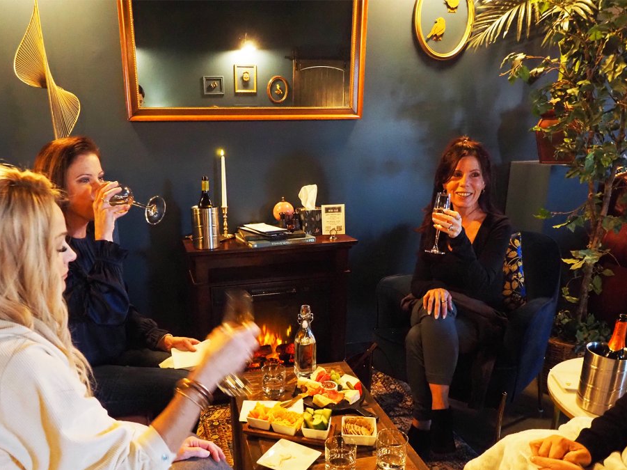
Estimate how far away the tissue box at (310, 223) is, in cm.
291.2
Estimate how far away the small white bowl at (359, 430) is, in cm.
145.4
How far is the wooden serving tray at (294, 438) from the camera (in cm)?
151.4
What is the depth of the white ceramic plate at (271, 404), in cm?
163.4
